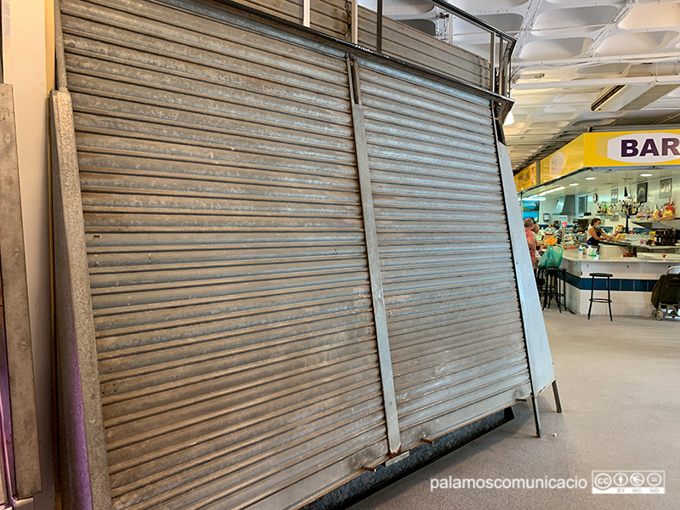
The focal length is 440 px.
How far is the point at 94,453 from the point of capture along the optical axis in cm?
148

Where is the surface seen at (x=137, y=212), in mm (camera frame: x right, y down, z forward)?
(-791, -164, 1722)

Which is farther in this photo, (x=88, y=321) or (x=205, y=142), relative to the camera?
(x=205, y=142)

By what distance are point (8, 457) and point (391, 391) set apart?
1724 mm

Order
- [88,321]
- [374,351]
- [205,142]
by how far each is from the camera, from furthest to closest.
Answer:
[374,351] → [205,142] → [88,321]

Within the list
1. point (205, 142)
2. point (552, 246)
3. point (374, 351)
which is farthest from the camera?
point (552, 246)

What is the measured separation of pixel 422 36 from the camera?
3105 millimetres

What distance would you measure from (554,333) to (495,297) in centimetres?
394

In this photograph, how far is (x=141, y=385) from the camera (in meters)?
1.65

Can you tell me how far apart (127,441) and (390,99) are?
2.32m

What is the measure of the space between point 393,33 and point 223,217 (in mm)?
1834

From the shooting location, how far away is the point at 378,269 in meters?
2.57

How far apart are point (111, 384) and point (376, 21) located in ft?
8.12

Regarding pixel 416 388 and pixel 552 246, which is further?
pixel 552 246

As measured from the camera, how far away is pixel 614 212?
42.1ft

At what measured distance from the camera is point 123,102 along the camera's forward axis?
67.9 inches

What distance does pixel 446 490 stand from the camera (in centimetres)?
269

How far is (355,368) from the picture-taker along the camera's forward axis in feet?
7.73

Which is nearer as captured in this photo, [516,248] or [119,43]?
[119,43]

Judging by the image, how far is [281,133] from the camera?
2213mm

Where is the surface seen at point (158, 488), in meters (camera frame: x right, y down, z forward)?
(-0.67, 0.86, 1.64)

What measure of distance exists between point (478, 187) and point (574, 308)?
6272 millimetres

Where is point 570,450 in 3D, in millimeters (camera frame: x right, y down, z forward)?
(1648, 1399, 3150)
